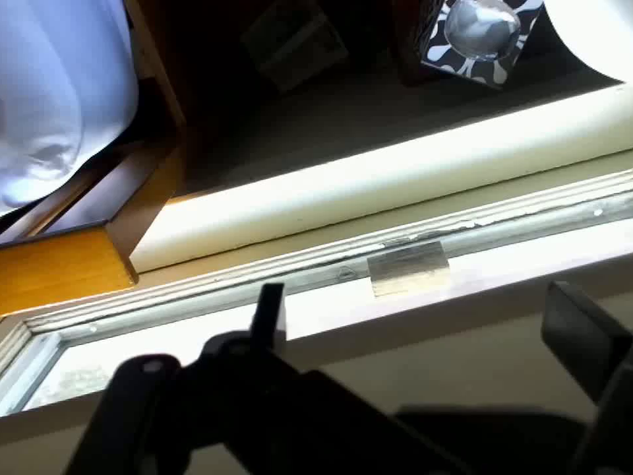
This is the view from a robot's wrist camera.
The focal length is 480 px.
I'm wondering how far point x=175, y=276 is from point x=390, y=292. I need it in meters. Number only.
0.339

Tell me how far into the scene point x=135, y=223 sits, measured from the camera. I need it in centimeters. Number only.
48.9

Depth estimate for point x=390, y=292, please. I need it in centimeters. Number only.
69.5

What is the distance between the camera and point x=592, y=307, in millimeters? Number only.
135

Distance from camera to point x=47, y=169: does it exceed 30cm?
Yes

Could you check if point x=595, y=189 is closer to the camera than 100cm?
Yes

